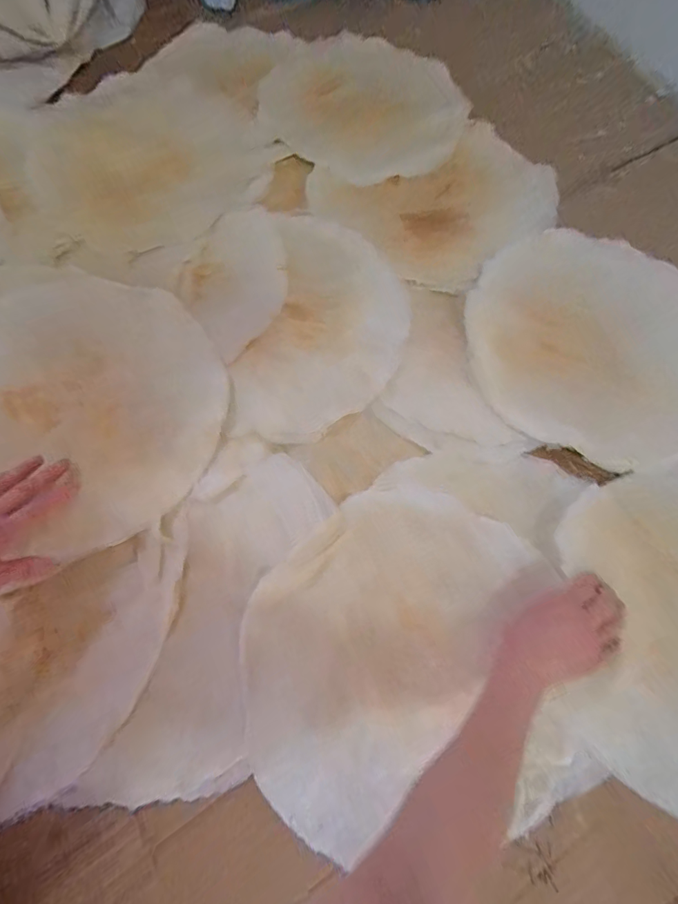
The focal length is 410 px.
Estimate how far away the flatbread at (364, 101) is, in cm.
63.9
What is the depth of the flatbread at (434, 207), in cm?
57.9
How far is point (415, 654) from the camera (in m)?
0.423
